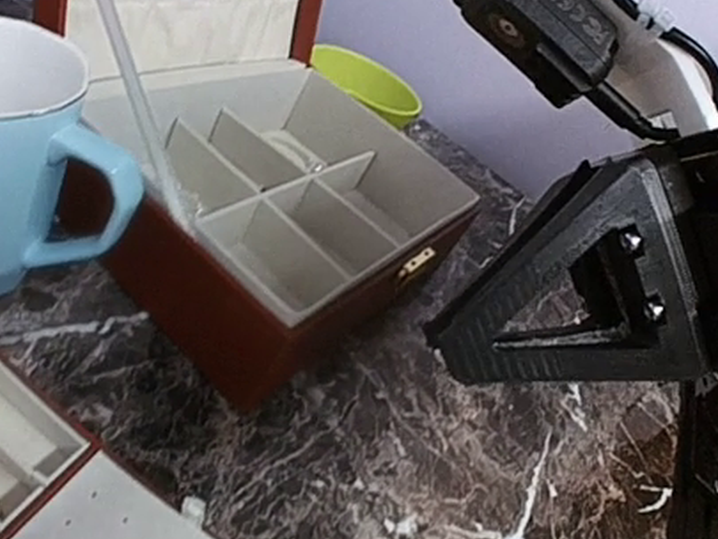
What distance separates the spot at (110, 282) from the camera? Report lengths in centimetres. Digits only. 28.9
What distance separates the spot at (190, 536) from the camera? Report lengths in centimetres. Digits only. 19.4
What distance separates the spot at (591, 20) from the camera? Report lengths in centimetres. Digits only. 16.6
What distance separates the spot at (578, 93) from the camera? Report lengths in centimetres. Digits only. 17.5
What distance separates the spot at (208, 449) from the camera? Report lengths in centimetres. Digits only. 25.1
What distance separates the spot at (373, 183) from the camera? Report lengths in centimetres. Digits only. 45.3
